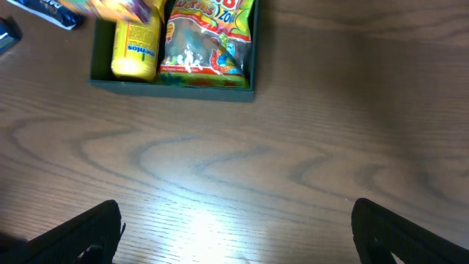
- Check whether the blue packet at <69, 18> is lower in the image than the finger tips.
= no
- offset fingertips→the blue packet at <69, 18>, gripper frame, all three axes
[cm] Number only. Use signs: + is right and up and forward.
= -24.1, 7.8, 30.9
